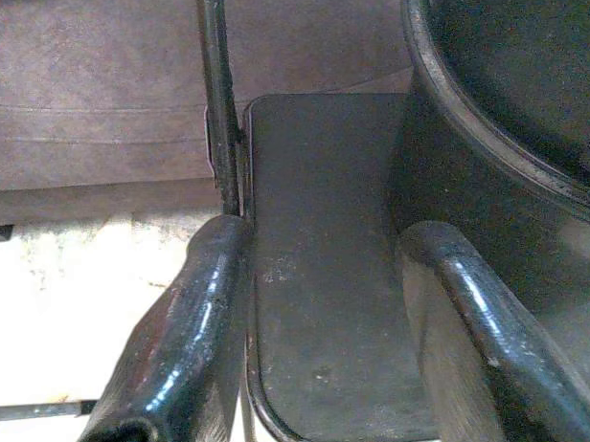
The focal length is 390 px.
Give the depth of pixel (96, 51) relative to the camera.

44.3 cm

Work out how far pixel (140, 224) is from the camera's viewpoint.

82.5 cm

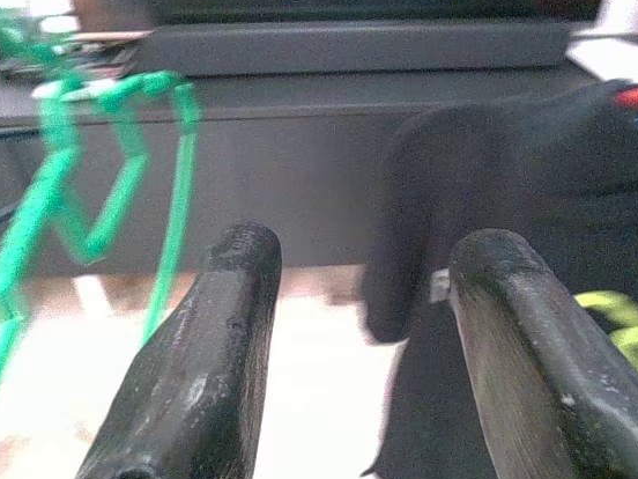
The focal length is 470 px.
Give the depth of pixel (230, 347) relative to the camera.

6.2 cm

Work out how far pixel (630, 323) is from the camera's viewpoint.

24.1 cm

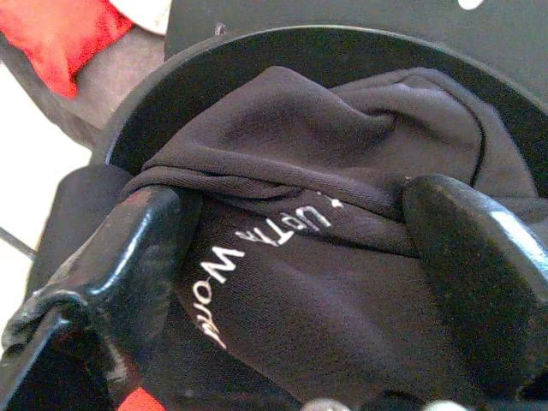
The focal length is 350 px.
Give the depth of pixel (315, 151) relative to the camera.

11.8 cm

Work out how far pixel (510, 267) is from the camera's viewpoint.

6.2 cm

